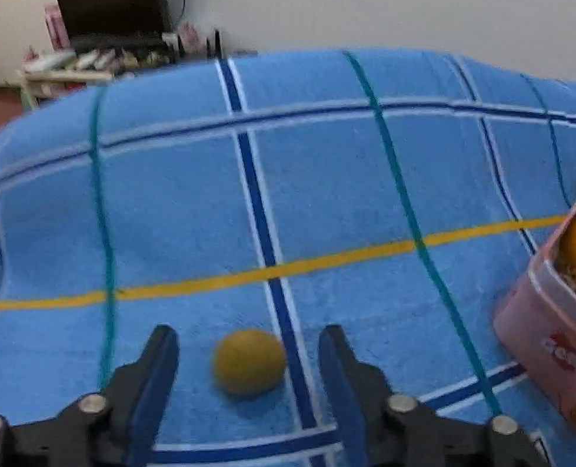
- If I'm looking through this camera, how far away is the blue checked towel at pixel (198, 207)? Round it. Tell me briefly.
- Somewhere near 17 cm.
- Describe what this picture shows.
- A small round yellowish object sits on a blue cloth with crossing stripes, between the dark fingers of a gripper, with part of a pink container at the right.
- How much distance separates the camera from the spot at pixel (249, 363)? Round it. Tell me briefly.
- Somewhere near 12 cm.
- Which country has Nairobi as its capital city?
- Nairobi is the capital of Kenya.
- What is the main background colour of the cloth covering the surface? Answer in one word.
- Blue
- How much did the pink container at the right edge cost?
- The photo doesn't show what the pink container cost, so I can't tell.
